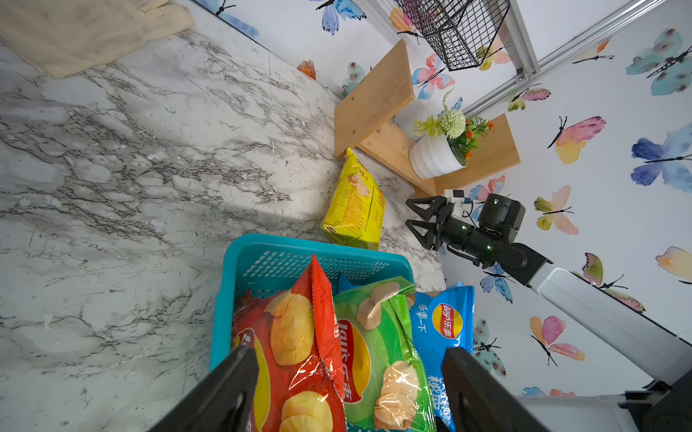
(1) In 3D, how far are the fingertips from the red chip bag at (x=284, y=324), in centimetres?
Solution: About 10.5cm straight-line.
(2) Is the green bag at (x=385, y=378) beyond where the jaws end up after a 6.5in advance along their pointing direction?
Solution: Nope
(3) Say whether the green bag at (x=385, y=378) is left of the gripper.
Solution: Nope
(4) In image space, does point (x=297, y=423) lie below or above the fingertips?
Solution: Point (x=297, y=423) appears below the fingertips in the image.
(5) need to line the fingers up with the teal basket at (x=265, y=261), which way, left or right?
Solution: Left for the teal basket at (x=265, y=261).
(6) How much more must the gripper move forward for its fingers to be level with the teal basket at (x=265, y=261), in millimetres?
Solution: 201mm from the fingertips.
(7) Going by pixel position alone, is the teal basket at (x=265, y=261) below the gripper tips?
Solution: Nope.
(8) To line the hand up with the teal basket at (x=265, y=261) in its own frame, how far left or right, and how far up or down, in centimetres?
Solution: The alignment correction needed for the teal basket at (x=265, y=261) in the gripper's own frame is 11.1cm to the left and 10.3cm down.
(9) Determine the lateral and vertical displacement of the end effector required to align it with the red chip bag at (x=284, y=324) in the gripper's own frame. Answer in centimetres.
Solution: Move the gripper 4.9cm to the left and 6.2cm down.
